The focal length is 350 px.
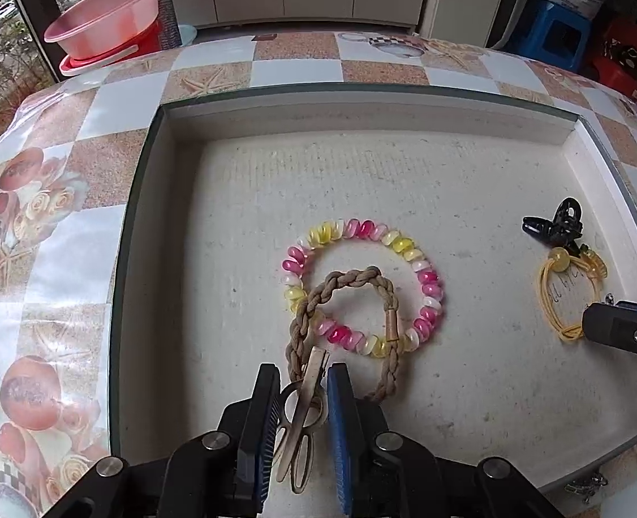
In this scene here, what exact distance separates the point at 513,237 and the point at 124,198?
0.227 metres

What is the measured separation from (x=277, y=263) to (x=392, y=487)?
116 millimetres

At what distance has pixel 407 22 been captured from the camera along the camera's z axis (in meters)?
1.252

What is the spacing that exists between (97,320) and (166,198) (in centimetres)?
7.4

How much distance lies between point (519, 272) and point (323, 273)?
10.5cm

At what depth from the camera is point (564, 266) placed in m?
0.159

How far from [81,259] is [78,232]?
21mm

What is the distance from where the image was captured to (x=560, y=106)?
244 mm

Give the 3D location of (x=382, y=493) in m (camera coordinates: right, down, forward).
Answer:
(0.015, 0.051, 0.063)

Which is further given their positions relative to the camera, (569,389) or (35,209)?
(35,209)

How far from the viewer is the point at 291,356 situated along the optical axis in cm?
13.5

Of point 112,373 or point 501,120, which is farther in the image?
point 501,120

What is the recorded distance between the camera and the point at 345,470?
0.069 metres

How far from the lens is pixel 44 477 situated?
10.9 centimetres

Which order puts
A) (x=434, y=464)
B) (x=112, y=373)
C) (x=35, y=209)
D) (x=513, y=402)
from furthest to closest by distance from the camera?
(x=35, y=209) → (x=513, y=402) → (x=112, y=373) → (x=434, y=464)

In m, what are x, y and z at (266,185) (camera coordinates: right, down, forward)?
(-0.028, -0.040, 0.184)

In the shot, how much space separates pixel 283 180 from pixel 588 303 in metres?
0.190

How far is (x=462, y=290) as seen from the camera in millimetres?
159

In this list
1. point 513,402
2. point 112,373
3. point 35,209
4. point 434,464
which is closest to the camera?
point 434,464

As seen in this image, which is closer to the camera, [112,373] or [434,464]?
[434,464]

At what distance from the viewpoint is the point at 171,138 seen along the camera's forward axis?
18.4cm

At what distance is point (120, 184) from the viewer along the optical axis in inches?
7.46

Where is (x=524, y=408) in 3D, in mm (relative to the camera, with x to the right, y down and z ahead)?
(99, 68, 134)
